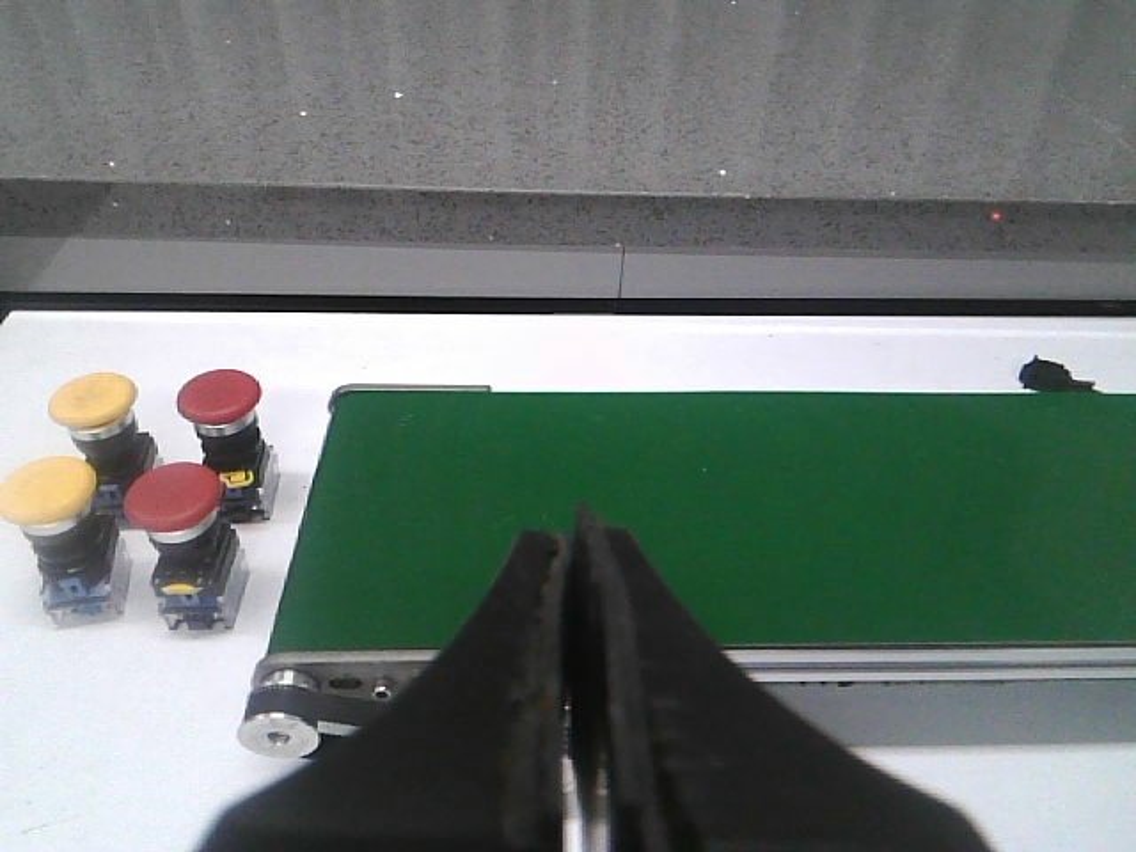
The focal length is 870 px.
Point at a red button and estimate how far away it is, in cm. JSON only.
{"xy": [215, 398], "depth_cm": 41.7}
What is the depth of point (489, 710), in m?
0.072
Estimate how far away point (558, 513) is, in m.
0.376
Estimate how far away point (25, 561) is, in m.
0.429
